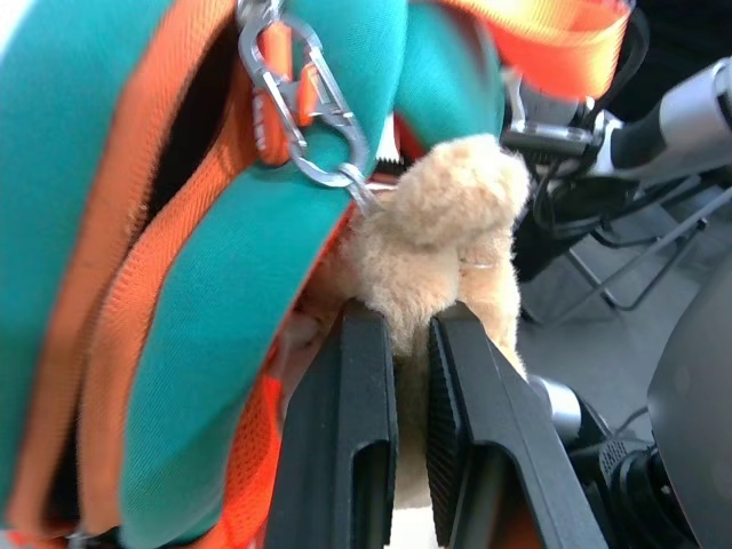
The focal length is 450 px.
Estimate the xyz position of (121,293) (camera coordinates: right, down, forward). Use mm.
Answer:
(-43, 3, 79)

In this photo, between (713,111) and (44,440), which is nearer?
(44,440)

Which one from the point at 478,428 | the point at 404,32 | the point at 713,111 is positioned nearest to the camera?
the point at 478,428

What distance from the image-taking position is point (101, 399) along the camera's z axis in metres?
0.083

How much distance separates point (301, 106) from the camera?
8.1 centimetres

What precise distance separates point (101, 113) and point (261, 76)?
0.089 ft

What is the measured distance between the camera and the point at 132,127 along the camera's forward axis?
0.075 metres

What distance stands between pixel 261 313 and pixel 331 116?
0.038 m

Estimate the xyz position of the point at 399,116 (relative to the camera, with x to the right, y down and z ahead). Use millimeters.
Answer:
(7, -34, 95)

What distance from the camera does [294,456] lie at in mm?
61

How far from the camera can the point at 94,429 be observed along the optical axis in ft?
0.278

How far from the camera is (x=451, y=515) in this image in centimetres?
6.8

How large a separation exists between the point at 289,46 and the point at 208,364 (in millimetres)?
59

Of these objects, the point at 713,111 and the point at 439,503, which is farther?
the point at 713,111

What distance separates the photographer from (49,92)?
71mm

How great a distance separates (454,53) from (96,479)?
0.115 m

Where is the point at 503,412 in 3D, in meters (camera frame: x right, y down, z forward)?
(0.020, 0.020, 0.065)

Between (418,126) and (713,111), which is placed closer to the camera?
(418,126)

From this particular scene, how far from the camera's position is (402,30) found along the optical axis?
8.4 cm

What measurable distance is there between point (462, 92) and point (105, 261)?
0.079m

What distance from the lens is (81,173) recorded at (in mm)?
75

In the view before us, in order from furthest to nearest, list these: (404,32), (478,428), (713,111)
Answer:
(713,111) > (404,32) > (478,428)

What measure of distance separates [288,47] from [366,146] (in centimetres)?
2.2
